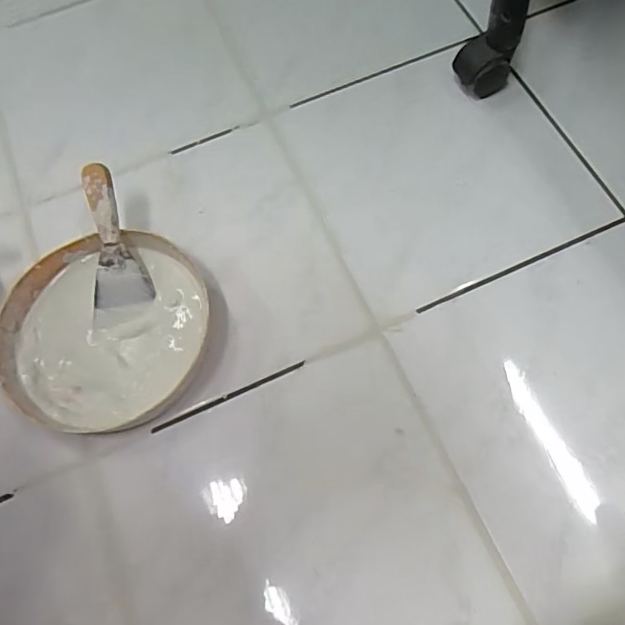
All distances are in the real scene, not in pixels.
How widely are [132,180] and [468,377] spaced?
0.42 metres

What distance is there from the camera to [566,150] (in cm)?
58.2

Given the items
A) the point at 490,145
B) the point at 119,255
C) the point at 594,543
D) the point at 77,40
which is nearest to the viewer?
the point at 594,543

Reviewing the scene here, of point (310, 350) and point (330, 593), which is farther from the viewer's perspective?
point (310, 350)

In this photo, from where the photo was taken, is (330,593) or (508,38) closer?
(330,593)

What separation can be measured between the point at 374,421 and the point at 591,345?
228mm

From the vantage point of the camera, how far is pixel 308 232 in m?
0.57

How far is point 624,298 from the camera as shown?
0.53 meters

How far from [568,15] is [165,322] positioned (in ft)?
2.13

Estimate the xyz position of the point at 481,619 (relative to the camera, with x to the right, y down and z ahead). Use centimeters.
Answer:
(13.9, 25.3, 44.1)

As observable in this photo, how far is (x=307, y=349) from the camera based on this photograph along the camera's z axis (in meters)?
0.53

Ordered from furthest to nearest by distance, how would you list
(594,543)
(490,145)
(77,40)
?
(77,40), (490,145), (594,543)

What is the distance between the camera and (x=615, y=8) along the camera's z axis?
2.220 feet

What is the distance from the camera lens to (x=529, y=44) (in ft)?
2.20

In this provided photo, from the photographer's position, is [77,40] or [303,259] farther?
[77,40]

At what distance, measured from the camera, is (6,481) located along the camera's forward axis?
20.14 inches

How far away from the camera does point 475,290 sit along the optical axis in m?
0.55

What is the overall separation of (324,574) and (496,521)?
6.19 inches

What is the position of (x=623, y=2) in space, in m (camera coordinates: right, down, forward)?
(0.410, -0.409, 0.676)

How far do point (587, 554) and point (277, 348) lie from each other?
1.078 ft

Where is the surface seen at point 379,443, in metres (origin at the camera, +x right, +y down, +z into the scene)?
(0.063, 0.122, 0.495)

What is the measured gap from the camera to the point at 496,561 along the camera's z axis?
18.01 inches

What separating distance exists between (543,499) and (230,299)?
350 millimetres
